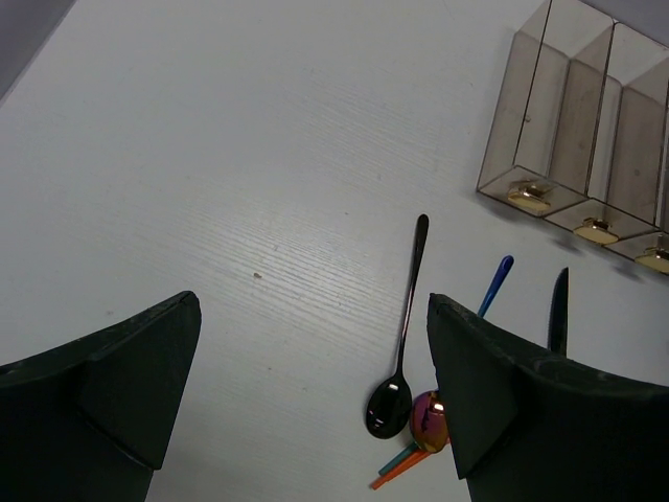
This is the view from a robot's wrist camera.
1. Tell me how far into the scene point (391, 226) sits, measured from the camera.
about 39.5 cm
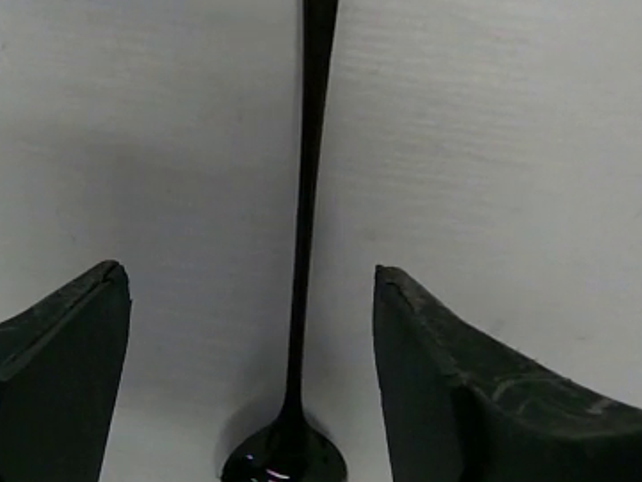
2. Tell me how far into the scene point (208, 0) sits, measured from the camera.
about 16.0 cm
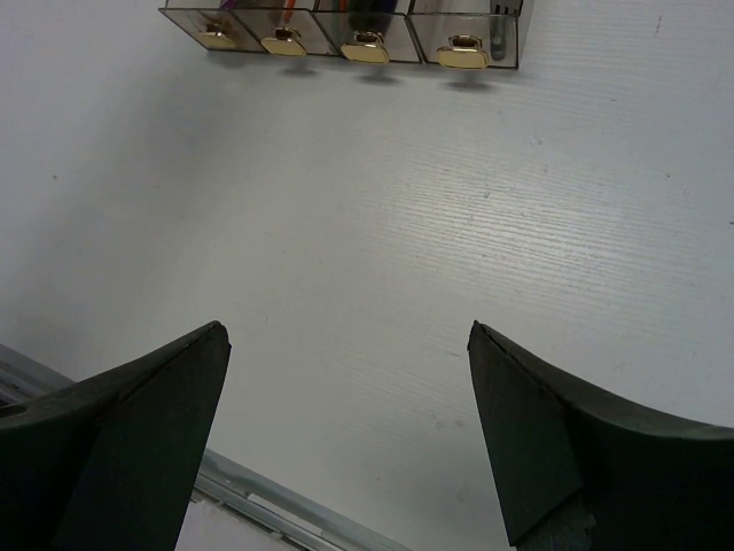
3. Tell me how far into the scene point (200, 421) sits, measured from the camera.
about 12.4 cm
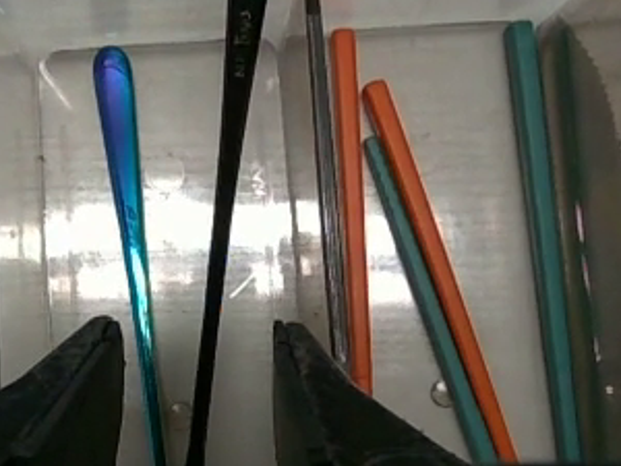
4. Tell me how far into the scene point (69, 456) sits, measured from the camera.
about 8.2 cm
